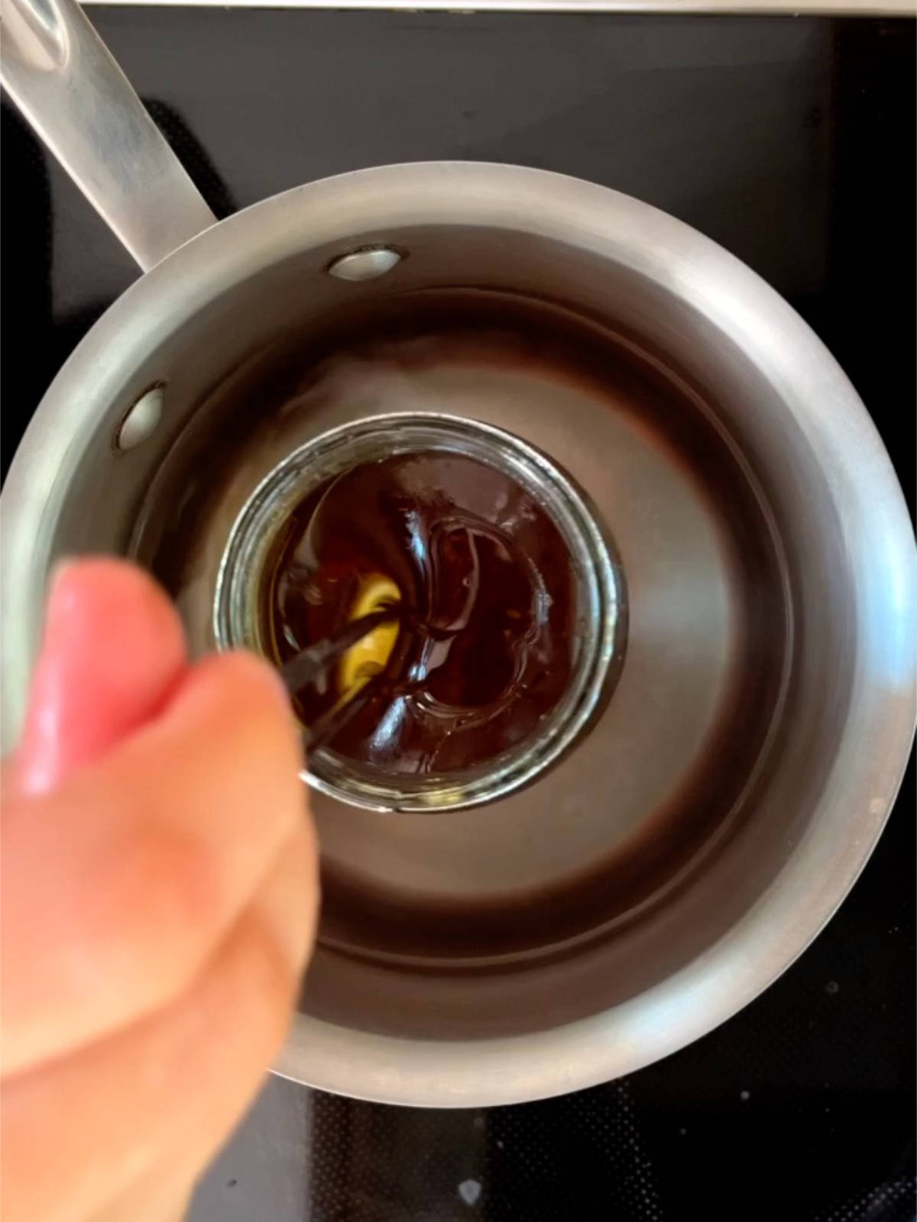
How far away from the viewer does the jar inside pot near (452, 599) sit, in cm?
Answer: 34.8 centimetres
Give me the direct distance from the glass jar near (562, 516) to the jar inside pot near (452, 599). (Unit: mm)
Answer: 27 millimetres
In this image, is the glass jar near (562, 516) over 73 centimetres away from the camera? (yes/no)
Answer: no
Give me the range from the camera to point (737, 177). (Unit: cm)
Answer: 33.6 centimetres
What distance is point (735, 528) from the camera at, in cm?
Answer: 33.1 centimetres
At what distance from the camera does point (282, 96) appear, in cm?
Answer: 33.5 centimetres
